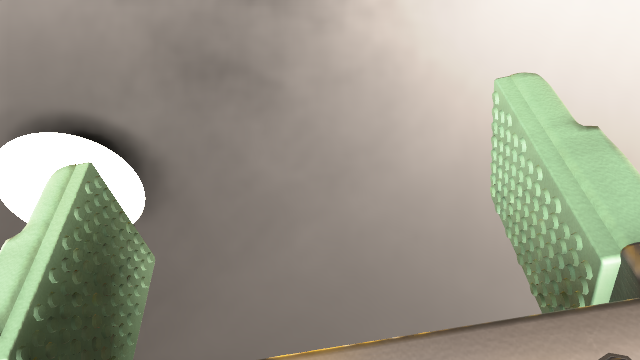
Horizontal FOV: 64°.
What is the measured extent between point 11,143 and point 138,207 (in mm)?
54

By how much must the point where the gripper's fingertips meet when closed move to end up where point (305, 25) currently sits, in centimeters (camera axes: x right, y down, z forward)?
(-0.1, -5.6, 5.8)

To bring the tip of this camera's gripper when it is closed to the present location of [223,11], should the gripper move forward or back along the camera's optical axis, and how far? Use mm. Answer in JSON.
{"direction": "forward", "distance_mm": 53}

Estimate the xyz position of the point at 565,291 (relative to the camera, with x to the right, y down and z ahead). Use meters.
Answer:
(0.044, 0.020, 0.092)

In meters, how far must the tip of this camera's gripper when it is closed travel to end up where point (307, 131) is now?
0.093

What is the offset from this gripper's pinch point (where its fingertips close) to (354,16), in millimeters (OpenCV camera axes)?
(17, -59, 57)

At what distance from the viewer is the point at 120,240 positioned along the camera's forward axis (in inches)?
5.10

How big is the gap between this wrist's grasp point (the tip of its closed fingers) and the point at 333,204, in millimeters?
122

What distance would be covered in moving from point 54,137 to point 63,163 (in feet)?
0.040

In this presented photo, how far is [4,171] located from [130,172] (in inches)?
1.93

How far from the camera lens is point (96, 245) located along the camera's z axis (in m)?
0.118

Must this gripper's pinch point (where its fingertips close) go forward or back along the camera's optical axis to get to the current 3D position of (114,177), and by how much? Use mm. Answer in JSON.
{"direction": "forward", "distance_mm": 80}

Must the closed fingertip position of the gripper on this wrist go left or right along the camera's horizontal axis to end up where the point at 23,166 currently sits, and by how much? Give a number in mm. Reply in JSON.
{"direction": "left", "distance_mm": 113}

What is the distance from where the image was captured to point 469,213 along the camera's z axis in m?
0.262

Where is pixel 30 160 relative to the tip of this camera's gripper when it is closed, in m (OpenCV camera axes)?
(-0.109, -0.007, 0.071)

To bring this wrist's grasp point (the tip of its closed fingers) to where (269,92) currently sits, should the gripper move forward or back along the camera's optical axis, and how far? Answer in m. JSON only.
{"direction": "forward", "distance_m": 0.076}

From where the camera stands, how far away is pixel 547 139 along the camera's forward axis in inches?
3.80

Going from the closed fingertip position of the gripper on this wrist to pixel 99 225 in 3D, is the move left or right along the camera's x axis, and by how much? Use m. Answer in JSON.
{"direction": "left", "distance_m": 0.047}

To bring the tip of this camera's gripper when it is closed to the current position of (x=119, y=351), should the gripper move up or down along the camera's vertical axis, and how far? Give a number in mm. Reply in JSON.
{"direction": "down", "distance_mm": 40}

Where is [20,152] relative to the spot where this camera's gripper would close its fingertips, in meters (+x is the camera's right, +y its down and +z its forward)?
(-0.112, -0.010, 0.068)
